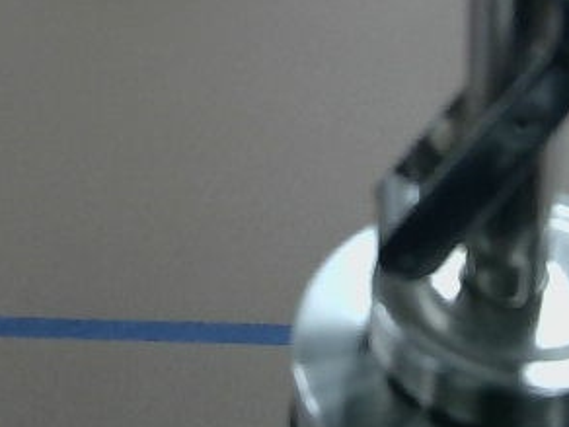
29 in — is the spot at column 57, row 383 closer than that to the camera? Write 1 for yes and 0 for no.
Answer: 1
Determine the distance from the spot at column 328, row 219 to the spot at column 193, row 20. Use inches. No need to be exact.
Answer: Around 8 in, point to point.
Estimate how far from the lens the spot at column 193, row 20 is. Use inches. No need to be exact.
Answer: Maybe 21 in.
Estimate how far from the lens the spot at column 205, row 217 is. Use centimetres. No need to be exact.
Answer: It's about 39 cm away.
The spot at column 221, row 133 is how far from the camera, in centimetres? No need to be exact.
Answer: About 44 cm from the camera.
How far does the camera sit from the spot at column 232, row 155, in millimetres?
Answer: 424 mm, roughly.
